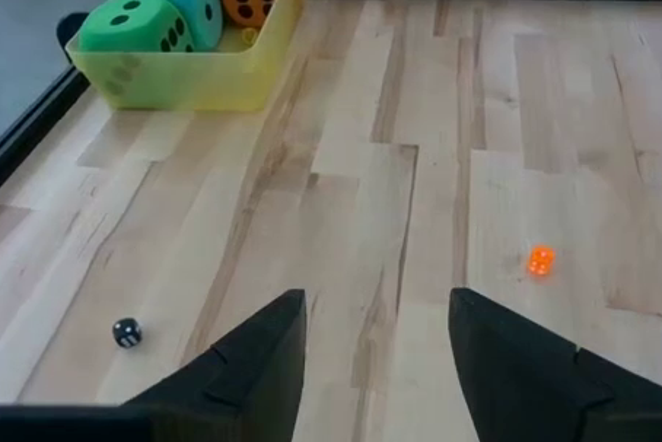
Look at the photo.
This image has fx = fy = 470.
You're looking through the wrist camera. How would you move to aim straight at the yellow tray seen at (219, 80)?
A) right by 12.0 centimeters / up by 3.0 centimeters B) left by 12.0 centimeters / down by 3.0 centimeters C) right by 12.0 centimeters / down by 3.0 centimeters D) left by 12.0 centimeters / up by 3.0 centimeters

D

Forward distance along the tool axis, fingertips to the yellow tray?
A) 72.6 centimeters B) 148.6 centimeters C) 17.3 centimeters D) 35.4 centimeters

D

